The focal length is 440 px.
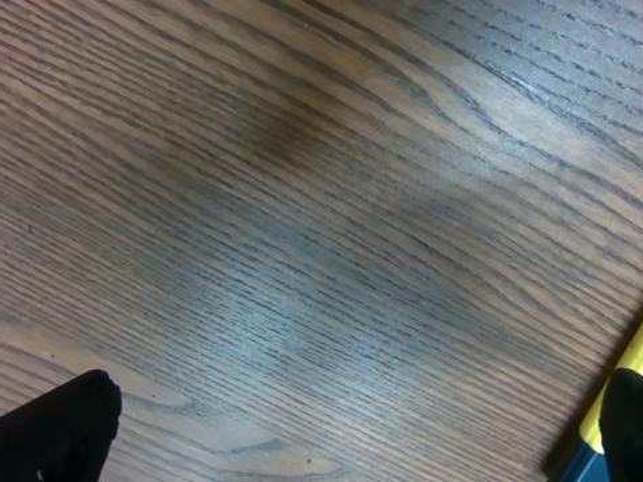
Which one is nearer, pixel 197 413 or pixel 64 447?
pixel 64 447

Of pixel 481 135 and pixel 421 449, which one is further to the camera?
pixel 421 449

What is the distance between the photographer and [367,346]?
0.166m

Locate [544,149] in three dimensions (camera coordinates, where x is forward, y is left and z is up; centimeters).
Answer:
(13.3, -7.1, 2.9)

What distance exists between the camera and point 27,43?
0.481ft

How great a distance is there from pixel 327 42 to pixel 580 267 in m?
0.112

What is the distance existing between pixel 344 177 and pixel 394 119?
25mm

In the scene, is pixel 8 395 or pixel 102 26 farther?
pixel 8 395

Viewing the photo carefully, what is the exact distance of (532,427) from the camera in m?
0.167

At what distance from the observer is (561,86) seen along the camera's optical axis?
0.127 m

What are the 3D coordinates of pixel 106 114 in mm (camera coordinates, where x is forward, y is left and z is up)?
(150, 72, 43)

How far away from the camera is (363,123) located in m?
0.139

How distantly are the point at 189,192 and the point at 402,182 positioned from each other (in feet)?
0.243

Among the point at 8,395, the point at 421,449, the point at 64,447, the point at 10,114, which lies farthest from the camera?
the point at 8,395

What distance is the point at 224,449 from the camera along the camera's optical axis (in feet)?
0.631

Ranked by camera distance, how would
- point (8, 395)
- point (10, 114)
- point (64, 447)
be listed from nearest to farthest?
point (64, 447), point (10, 114), point (8, 395)

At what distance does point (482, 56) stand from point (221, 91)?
0.082m

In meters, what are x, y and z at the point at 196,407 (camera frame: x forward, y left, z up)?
(0.187, 0.053, -0.071)

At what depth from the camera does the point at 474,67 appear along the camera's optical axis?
0.128 meters

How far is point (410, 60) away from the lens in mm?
131

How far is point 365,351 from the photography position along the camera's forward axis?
0.166 m

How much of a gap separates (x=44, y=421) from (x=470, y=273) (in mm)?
125

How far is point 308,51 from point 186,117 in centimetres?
4.6
